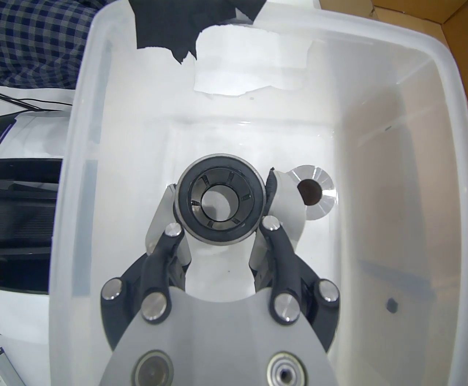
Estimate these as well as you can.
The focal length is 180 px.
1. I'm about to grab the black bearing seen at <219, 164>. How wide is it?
5.3 cm
